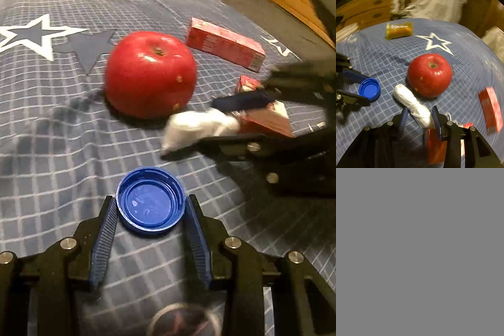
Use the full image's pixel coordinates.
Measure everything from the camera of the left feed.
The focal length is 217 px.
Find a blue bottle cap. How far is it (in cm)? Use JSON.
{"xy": [149, 200], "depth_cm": 12.4}
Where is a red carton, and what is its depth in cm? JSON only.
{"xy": [224, 43], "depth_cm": 28.5}
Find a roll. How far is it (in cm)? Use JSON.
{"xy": [195, 126], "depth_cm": 14.4}
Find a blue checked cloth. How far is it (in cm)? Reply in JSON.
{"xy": [26, 147], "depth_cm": 12.9}
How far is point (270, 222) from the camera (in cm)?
14.0
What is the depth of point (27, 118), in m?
0.147
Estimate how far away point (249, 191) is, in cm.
15.3
